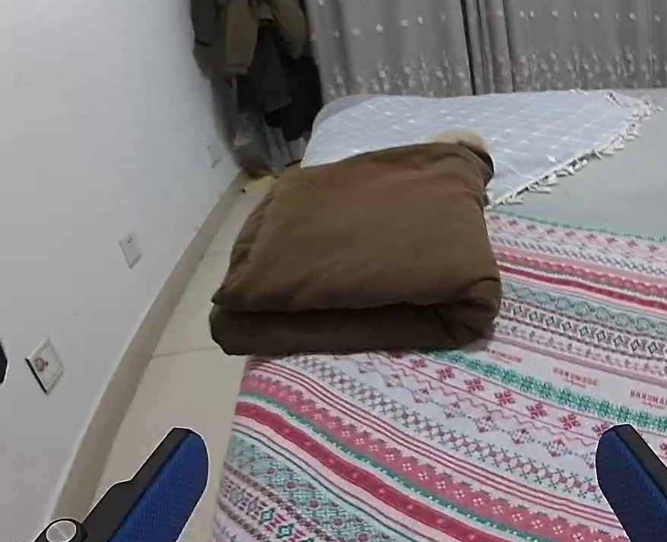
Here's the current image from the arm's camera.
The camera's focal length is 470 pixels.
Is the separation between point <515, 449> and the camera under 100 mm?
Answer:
No
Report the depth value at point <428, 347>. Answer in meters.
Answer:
The camera is 0.398 m from point <428, 347>.
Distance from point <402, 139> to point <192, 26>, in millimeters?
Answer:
It's about 1392 mm.
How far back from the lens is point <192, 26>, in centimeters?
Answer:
Roughly 181.4 cm.
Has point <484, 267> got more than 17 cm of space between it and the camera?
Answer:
Yes
